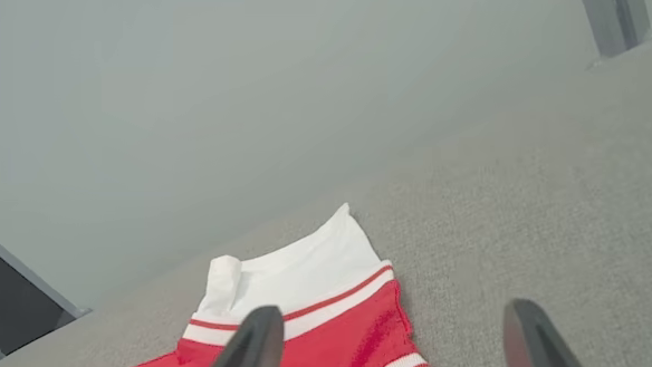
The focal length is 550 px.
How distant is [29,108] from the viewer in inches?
29.53

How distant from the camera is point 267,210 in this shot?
815 millimetres

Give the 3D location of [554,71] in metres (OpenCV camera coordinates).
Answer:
(0.283, -0.139, 0.666)

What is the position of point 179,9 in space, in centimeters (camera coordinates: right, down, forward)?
(-16.9, -20.1, 67.6)

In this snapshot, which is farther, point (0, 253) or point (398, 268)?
point (0, 253)

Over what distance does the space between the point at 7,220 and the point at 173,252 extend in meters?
0.23

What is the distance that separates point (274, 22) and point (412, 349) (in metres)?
0.51

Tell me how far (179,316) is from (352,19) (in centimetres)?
39.9

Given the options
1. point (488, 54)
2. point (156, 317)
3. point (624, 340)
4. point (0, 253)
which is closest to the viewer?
point (624, 340)

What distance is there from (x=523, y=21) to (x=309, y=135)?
304mm

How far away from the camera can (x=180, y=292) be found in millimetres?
497

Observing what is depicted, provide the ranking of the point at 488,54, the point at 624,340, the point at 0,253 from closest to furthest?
the point at 624,340
the point at 488,54
the point at 0,253

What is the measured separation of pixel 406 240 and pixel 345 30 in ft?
1.32

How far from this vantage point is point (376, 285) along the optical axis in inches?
11.74

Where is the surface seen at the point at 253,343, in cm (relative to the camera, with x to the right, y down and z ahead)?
(-1.2, 2.7, 9.4)

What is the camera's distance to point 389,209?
390 mm

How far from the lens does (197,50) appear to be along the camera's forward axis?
700 millimetres

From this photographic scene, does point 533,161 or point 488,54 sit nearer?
point 533,161

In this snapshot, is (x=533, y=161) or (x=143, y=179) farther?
(x=143, y=179)

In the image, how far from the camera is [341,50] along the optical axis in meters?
0.69

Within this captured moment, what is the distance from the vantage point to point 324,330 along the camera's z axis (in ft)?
0.98

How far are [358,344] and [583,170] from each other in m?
0.16

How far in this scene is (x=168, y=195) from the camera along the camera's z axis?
2.669 feet
